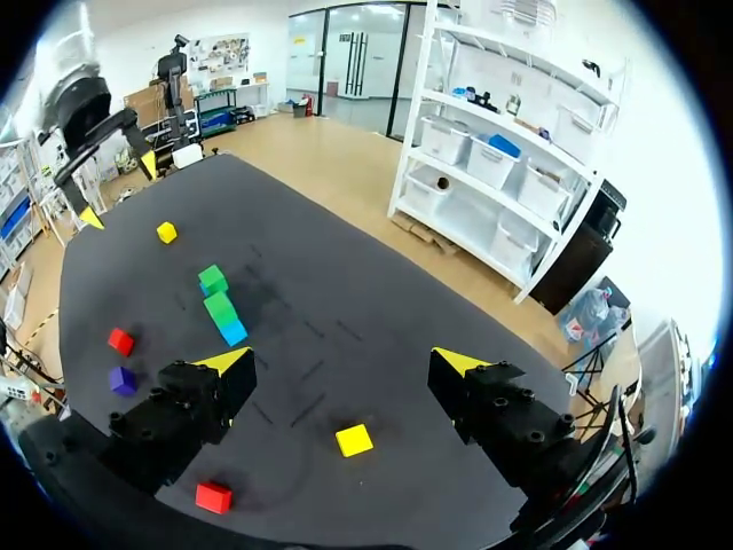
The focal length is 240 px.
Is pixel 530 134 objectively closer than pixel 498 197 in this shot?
Yes

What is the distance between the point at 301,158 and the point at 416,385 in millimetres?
2529

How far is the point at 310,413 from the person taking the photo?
0.805ft

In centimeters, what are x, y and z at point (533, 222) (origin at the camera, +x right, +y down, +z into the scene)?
(99.2, -24.1, 103.2)

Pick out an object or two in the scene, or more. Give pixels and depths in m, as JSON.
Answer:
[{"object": "yellow cube", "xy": [353, 440], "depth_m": 0.203}]

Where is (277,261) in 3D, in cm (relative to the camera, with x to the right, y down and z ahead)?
(-12.5, -0.9, 40.2)

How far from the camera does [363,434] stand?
20.8 centimetres

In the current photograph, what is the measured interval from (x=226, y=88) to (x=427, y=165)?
143.98 inches

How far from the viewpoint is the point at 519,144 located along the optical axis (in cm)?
116.2

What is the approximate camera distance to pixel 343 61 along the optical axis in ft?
8.800

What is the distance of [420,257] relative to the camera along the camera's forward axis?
4.986ft

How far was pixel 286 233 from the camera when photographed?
0.452 metres

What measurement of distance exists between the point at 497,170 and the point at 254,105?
4.313 m

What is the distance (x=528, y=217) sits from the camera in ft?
3.398

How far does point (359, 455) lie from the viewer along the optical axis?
8.41 inches

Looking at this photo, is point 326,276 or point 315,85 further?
point 315,85

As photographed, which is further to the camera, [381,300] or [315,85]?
[315,85]

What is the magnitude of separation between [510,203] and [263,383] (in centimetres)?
136.6
